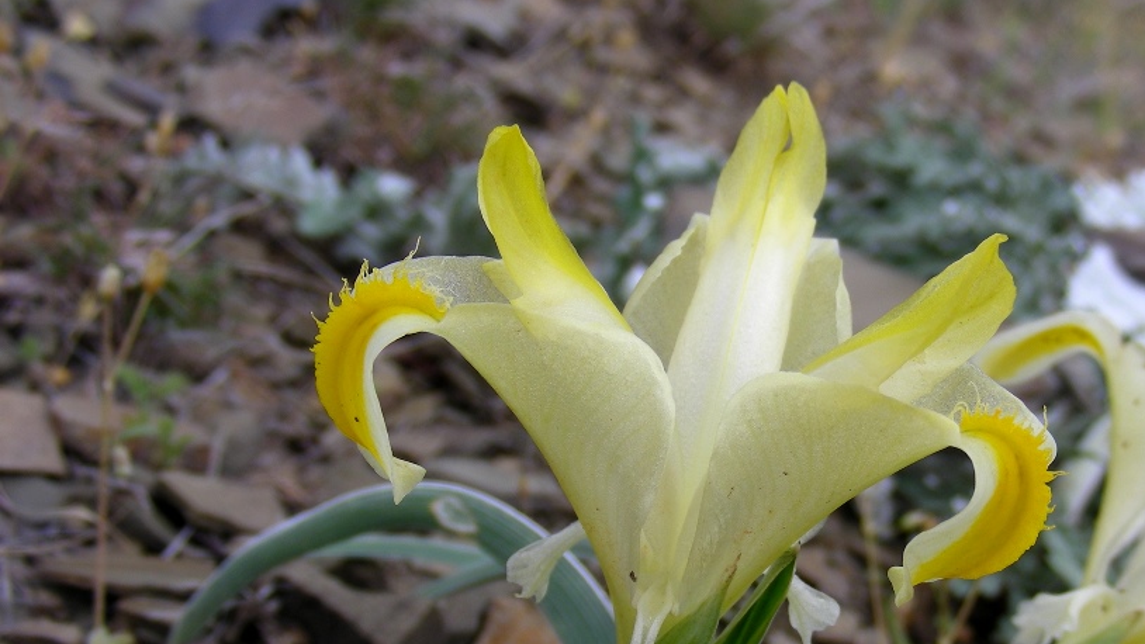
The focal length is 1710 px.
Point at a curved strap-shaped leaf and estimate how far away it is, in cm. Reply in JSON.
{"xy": [424, 513], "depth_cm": 18.4}
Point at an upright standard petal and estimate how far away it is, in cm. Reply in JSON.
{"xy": [749, 267], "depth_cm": 15.4}
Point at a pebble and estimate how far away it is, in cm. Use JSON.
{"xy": [365, 627], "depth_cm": 20.9}
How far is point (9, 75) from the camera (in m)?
0.279
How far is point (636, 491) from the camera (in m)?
0.148
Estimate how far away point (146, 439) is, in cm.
23.3
